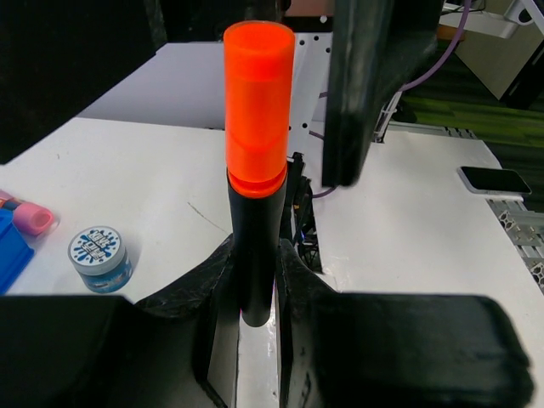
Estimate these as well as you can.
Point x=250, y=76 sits 6cm from the camera.
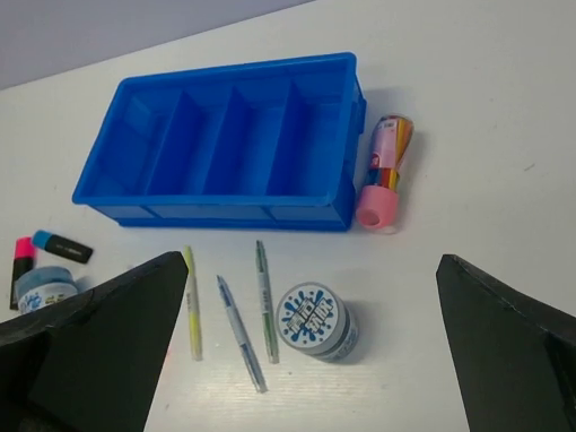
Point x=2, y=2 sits 73cm from the camera.
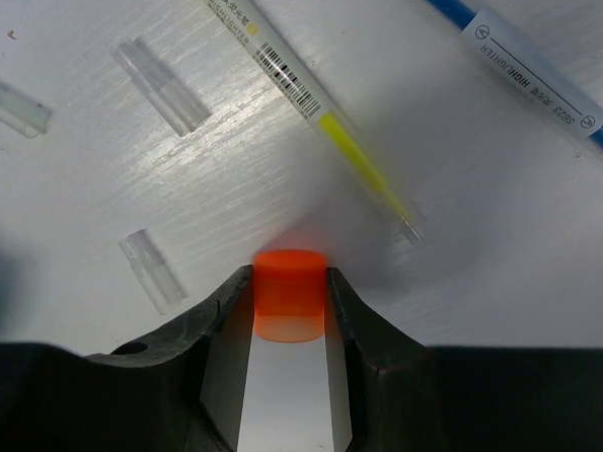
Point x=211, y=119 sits 13cm from the camera.
